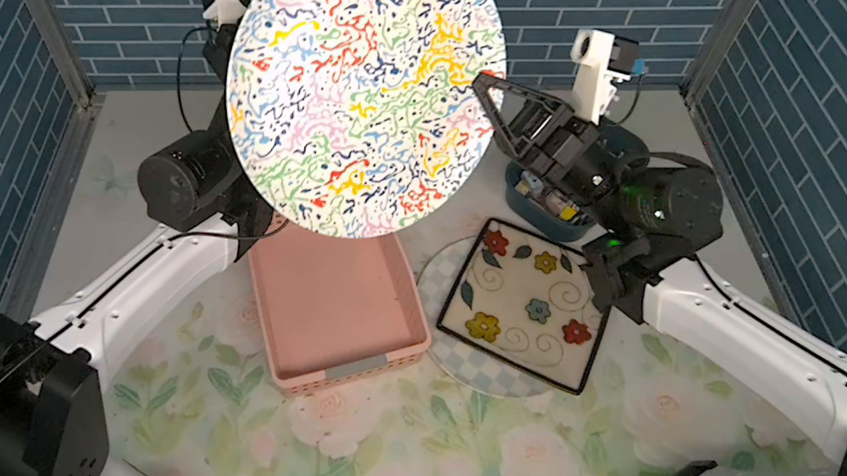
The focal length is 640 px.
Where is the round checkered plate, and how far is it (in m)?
(487, 370), 0.885 m
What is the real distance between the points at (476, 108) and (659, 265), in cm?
21.8
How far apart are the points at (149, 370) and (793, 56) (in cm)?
106.9
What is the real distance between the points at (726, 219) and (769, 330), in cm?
62.4
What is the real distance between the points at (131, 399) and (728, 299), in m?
0.730
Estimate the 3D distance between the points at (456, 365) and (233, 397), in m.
0.306
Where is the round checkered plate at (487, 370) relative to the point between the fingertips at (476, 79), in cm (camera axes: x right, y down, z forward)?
6.9, 36.9, 31.6
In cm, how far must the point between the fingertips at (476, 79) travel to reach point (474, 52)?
2.5
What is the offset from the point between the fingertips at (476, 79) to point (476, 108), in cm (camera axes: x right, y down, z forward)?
0.1, 2.5, 0.3
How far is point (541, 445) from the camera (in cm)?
83.1
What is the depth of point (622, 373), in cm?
88.5
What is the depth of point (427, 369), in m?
0.884
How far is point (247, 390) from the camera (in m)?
0.870
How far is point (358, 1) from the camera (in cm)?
49.3
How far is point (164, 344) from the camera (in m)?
0.903
